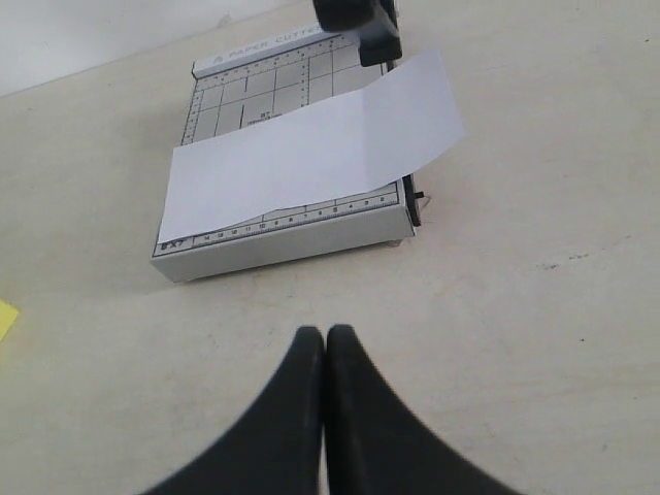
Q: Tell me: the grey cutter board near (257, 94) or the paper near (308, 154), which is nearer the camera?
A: The paper
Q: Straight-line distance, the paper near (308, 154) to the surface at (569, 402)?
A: ~22 centimeters
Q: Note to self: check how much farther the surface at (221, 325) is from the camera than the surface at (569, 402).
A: ~9 centimeters
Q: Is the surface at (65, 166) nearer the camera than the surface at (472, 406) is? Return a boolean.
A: False
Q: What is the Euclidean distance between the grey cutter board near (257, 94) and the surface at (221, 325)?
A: ~20 centimeters
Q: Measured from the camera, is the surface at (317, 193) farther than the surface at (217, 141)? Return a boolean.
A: False
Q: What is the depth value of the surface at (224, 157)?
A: ~39 centimeters
